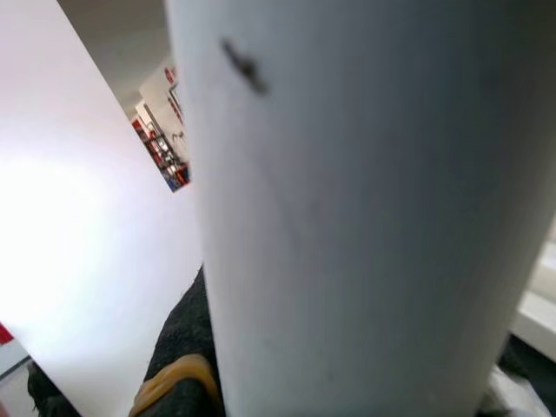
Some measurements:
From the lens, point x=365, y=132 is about 0.042 m away.
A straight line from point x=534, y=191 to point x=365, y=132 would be 0.028 m long.
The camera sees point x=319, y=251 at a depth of 0.051 m.
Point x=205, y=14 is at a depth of 0.046 m.
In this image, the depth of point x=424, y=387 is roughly 0.061 m.
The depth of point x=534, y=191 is 0.050 m.
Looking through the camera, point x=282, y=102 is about 0.044 m away.
